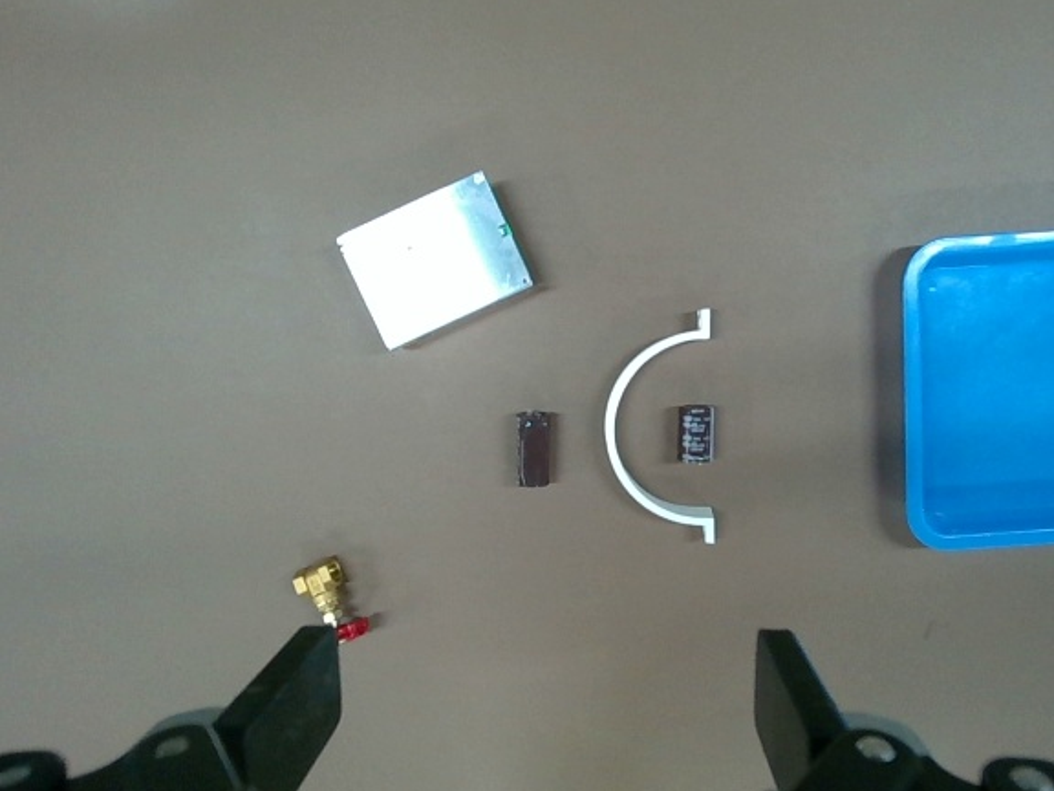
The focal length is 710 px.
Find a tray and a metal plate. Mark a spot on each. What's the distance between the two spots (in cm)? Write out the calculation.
Tray: at (1034, 332), depth ≈ 61.0 cm
Metal plate: at (432, 262), depth ≈ 56.8 cm
Difference across the image ≈ 51.4 cm
Depth difference = 61.0 - 56.8 = 4.2 cm
Total distance = √(difference across the image² + depth difference²) = √(51.4² + 4.2²) = 51.6 cm
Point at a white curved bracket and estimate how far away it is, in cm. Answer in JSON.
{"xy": [688, 515], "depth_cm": 60.7}
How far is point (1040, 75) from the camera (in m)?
0.588
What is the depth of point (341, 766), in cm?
66.0
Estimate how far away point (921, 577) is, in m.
0.638
